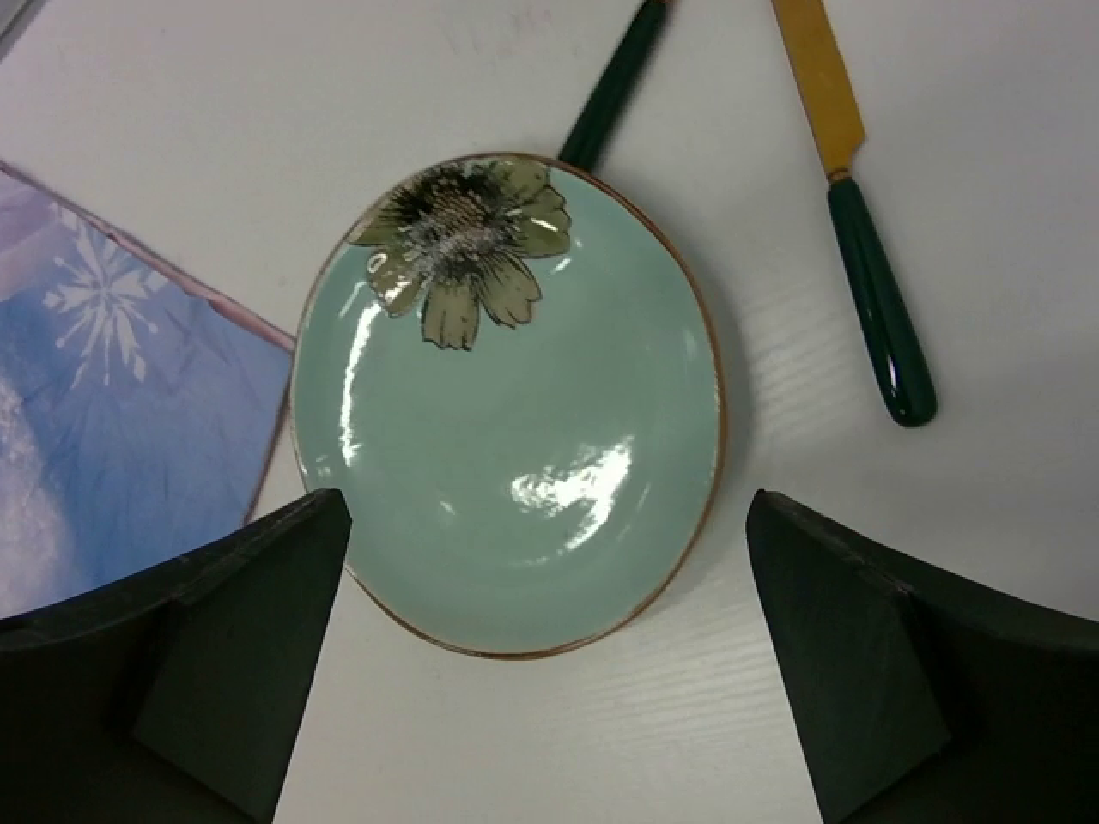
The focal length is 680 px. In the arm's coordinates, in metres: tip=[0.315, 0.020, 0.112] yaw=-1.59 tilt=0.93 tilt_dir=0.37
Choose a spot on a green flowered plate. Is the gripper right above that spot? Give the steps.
Green flowered plate: at (509, 404)
Where the gripper would land: (684, 460)
Error right in the picture ≈ -0.074 m
Error up in the picture ≈ 0.021 m
Picture right, in the arm's axes = (cos(yaw), sin(yaw)) = (cos(-1.59), sin(-1.59)) = (-0.019, -1.000)
Picture up, in the arm's axes = (-sin(yaw), cos(yaw)) = (1.000, -0.019)
Move = error right · picture right + error up · picture up = -0.074 · (-0.019, -1.000) + 0.021 · (1.000, -0.019) = (0.022, 0.074) m
Target = tip + move = (0.315, 0.020) + (0.022, 0.074) = (0.337, 0.094) m
Length of the move = √(0.022² + 0.074²) = 0.077 m
Lined up (within 0.02 m)? 0.077 ≥ 0.02, so no
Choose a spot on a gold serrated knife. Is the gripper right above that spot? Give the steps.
Gold serrated knife: at (830, 103)
Where the gripper would land: (684, 460)
Error right in the picture ≈ 0.050 m
Error up in the picture ≈ 0.121 m
Picture right, in the arm's axes = (cos(yaw), sin(yaw)) = (cos(-1.59), sin(-1.59)) = (-0.019, -1.000)
Picture up, in the arm's axes = (-sin(yaw), cos(yaw)) = (1.000, -0.019)
Move = error right · picture right + error up · picture up = 0.050 · (-0.019, -1.000) + 0.121 · (1.000, -0.019) = (0.120, -0.052) m
Target = tip + move = (0.315, 0.020) + (0.120, -0.052) = (0.435, -0.032) m
Length of the move = √(0.120² + (-0.052)²) = 0.131 m
Lined up (within 0.02 m)? 0.131 ≥ 0.02, so no
